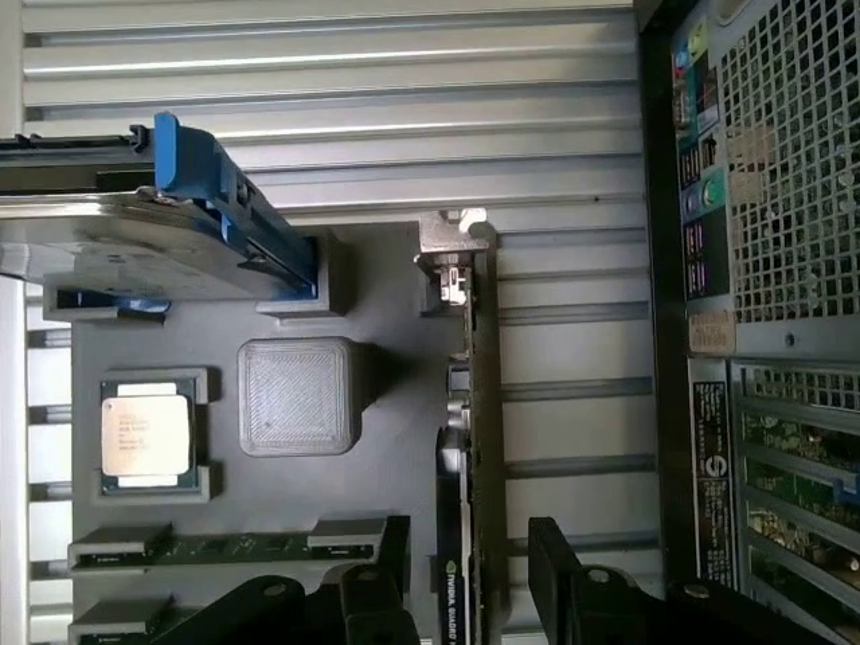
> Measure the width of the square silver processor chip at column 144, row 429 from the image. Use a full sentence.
The breadth of the square silver processor chip at column 144, row 429 is about 4 centimetres.
